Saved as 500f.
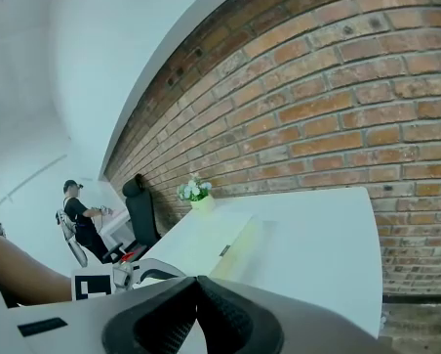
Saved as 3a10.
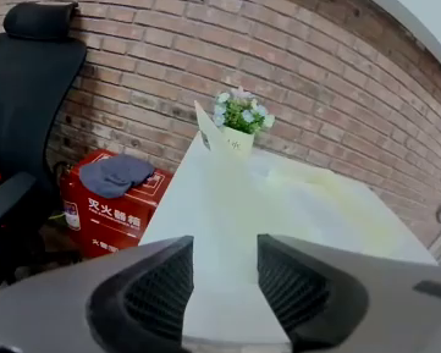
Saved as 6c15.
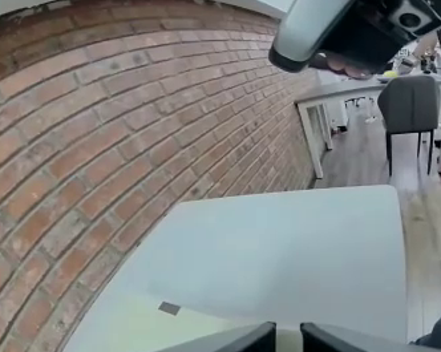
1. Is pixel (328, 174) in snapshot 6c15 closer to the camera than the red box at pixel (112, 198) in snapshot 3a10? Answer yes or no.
No.
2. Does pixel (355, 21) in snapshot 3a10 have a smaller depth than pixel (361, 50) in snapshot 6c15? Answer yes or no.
No.
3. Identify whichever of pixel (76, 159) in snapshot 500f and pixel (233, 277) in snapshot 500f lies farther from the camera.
pixel (76, 159) in snapshot 500f
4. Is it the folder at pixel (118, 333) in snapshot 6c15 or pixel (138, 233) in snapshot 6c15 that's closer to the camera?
folder at pixel (118, 333) in snapshot 6c15
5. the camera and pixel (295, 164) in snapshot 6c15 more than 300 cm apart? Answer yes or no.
No.
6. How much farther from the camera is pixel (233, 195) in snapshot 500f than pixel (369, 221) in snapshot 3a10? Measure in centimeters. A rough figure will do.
29
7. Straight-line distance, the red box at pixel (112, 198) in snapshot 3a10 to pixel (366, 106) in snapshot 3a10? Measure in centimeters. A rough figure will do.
103
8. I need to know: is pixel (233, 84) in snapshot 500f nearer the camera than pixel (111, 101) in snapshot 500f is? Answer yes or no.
Yes.
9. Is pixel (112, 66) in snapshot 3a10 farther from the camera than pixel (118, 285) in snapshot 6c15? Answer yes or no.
Yes.
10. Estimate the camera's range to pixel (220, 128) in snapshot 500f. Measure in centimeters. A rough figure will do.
63
